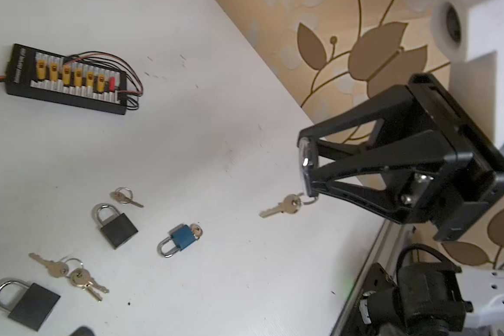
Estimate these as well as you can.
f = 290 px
Looking at the picture, what's the actual width of the connector board in millimetres? -> 59
Give the 3D distance separating the blue padlock at <185, 234> and the connector board at <41, 77>. Use millimetres. -> 265
What is the depth value of the blue padlock at <185, 234> in millimetres? -> 380
